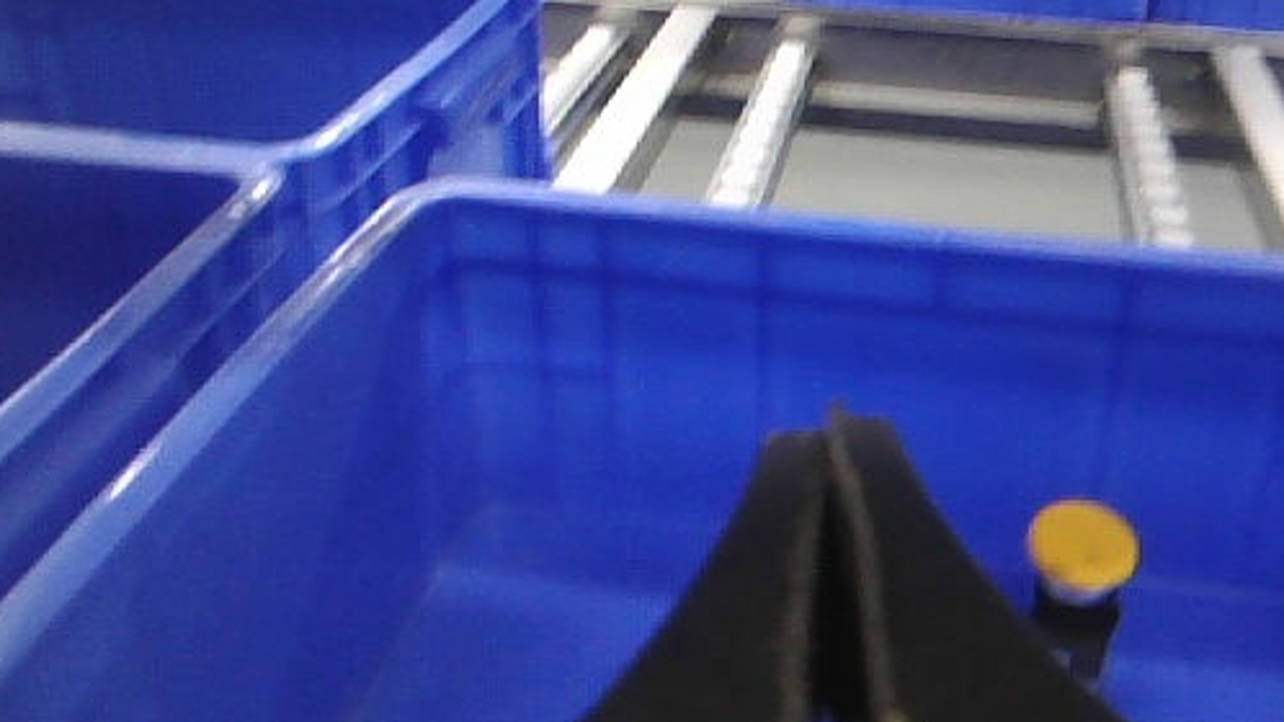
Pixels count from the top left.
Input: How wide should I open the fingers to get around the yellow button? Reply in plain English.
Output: My estimate is 3.8 cm.
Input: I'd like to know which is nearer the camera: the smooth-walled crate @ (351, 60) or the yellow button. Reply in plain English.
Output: That would be the yellow button.
